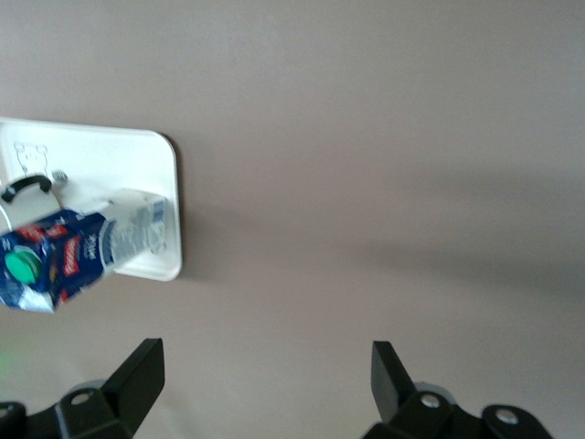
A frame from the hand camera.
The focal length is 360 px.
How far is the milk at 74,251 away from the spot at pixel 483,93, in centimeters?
That's roughly 45.0cm.
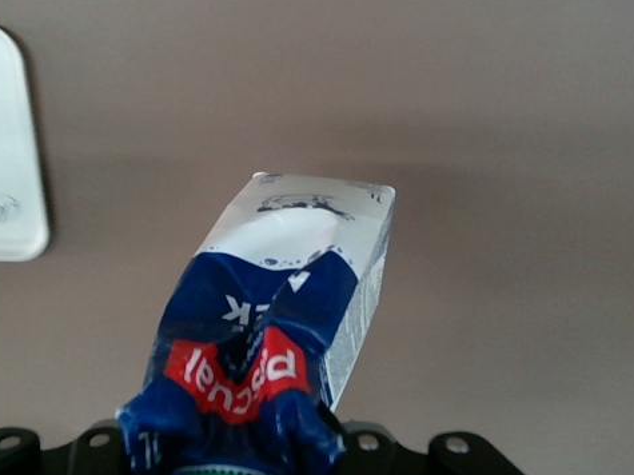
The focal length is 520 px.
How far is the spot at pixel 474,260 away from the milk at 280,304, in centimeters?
That's roughly 41.3cm.
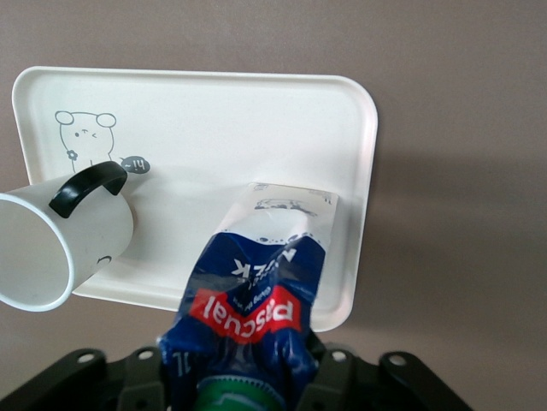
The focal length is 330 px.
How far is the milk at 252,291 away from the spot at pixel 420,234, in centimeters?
That's roughly 18.6cm.
